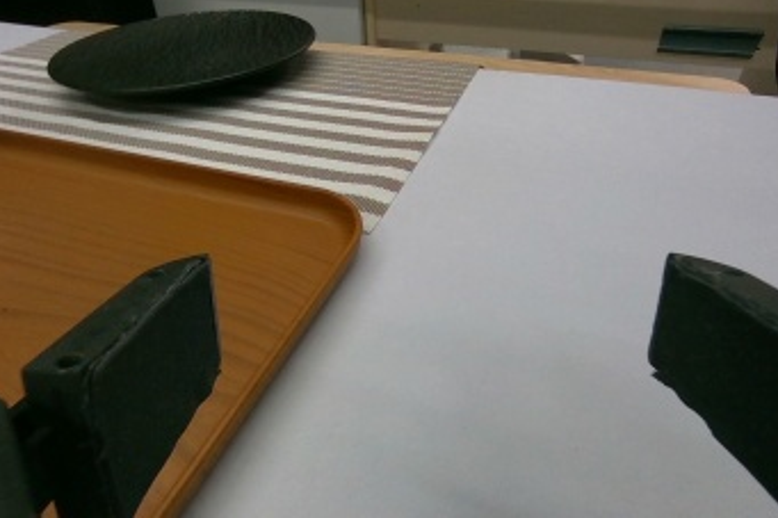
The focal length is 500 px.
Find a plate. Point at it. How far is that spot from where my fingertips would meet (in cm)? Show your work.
Where the fingertips would meet: at (430, 272), depth ≈ 11.2 cm
Plate: at (181, 53), depth ≈ 42.8 cm
Ahead = object depth - fingertip depth = 42.8 - 11.2 = 31.6 cm
Right of the fingertips ≈ -19.1 cm
Down from the fingertips ≈ -17.1 cm
Straight-line distance = √(ahead² + right² + down²) = √(31.6² + (-19.1)² + (-17.1)²) = 40.7 cm
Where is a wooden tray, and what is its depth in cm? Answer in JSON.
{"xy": [44, 215], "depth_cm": 24.8}
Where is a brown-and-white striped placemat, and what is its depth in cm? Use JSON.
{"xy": [334, 128], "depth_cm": 32.0}
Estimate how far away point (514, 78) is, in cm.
38.5
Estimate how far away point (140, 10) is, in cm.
143.1
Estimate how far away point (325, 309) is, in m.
0.19
